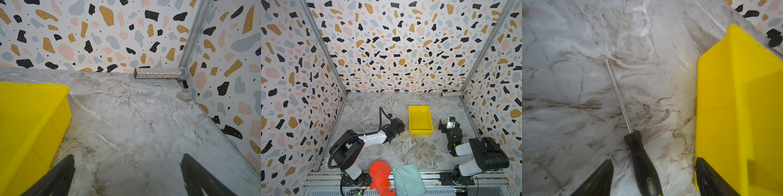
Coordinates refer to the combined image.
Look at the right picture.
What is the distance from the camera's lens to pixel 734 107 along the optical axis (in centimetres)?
12.5

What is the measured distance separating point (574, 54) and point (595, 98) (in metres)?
0.058

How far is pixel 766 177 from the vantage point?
0.191m

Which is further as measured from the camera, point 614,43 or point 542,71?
point 614,43

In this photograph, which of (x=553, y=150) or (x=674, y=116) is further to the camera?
(x=674, y=116)

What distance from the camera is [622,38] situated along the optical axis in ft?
0.551

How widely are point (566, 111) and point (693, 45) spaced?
0.782ft

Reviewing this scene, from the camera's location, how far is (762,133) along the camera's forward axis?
212 mm

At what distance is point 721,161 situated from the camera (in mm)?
127

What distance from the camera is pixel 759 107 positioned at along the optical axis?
0.230 metres

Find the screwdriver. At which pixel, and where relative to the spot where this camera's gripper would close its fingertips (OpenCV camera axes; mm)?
(635, 141), offset (-22, -4, 35)

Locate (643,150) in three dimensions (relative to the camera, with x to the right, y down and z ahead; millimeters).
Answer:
(-11, 58, 128)

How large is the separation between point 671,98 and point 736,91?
0.284ft

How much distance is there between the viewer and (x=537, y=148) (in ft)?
0.359

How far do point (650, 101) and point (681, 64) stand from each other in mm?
91

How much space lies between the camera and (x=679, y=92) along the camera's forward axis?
0.616 feet

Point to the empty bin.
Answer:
(721, 101)

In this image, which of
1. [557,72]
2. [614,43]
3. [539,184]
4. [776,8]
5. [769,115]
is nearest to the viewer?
[539,184]

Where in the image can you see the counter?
(568,68)

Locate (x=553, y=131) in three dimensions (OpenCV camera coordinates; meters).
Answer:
(-0.102, 0.033, 0.117)
